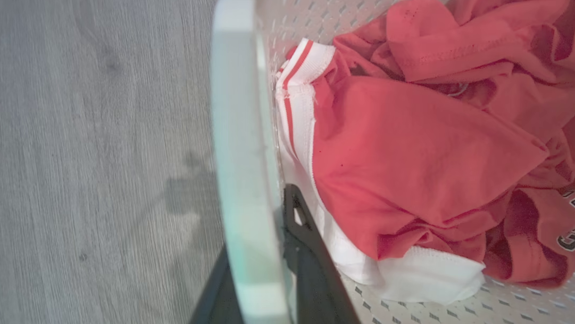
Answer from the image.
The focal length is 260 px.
Relative to the camera, the spot at column 559, row 188 sits at a depth of 18.3 cm.
In the comparison between the spot at column 172, row 15 and the spot at column 507, row 144, the closer to the camera is the spot at column 507, row 144.
The camera's distance to the spot at column 16, row 297 comes out to 31.9 cm.
The spot at column 351, row 209 has a depth from the camera of 16.2 cm.
